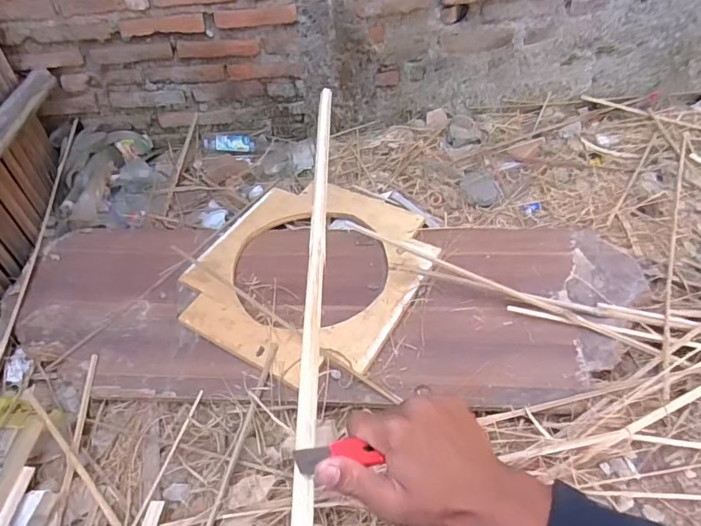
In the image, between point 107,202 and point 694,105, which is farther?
point 694,105

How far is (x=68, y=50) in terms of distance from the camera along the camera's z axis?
48.48 inches

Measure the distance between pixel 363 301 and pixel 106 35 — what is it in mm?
945

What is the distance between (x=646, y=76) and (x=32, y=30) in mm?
1670

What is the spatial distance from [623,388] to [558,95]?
37.50 inches

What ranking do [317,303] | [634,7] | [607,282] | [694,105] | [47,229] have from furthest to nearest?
[694,105] > [634,7] > [47,229] > [607,282] > [317,303]

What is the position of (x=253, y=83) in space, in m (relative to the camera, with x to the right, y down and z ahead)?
(-0.264, -0.486, 1.318)

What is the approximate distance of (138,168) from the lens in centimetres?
130.6

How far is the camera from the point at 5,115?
1032 millimetres

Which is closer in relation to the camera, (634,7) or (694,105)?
(634,7)

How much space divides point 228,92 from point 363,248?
2.033 ft

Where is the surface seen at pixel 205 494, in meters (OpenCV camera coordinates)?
(-0.238, 0.379, 0.793)

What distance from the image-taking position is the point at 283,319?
0.960m

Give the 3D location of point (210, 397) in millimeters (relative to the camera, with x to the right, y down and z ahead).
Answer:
(-252, 241, 866)

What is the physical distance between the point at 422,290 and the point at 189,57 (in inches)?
34.19

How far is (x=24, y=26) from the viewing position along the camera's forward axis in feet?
3.874

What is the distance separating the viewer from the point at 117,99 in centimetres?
133.3

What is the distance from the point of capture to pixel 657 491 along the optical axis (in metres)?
0.809

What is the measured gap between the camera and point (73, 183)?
4.057 ft

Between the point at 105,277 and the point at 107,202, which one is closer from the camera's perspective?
the point at 105,277

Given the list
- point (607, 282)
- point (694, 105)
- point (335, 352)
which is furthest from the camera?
point (694, 105)

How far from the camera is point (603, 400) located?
0.833m

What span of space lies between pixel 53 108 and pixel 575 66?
4.777 feet
